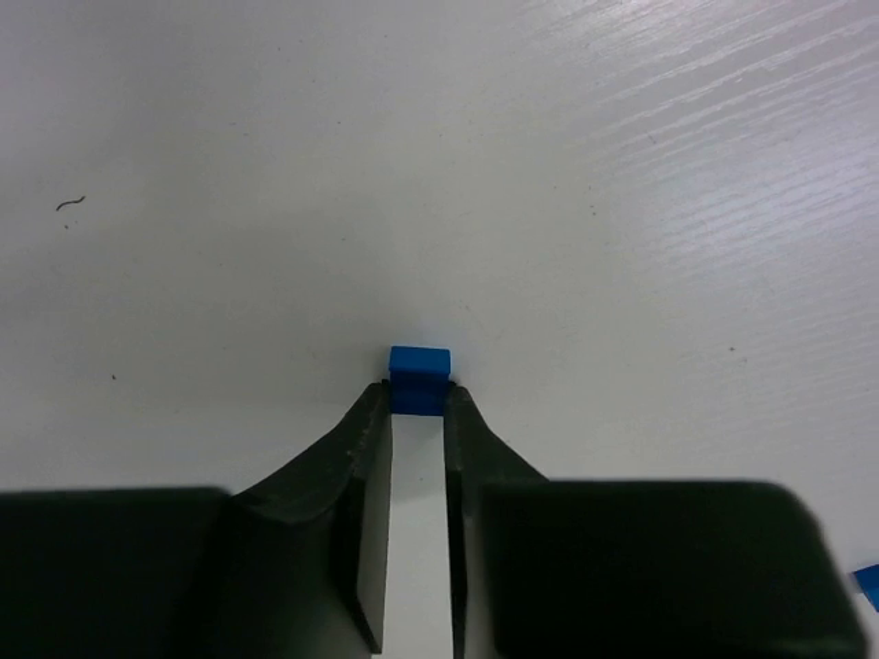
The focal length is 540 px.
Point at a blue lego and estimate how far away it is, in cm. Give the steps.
Position in the image: (419, 370)
Edge pixels: (390, 380), (448, 380)
Apparent size = 448 - 390 = 58 px
Physical size ≈ 1.5 cm
Distance = focal length · physical size / apparent size = 540 · 1.5 / 58 = 14.0 cm
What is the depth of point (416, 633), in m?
0.212
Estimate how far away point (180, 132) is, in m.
0.112
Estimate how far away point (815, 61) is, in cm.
10.4
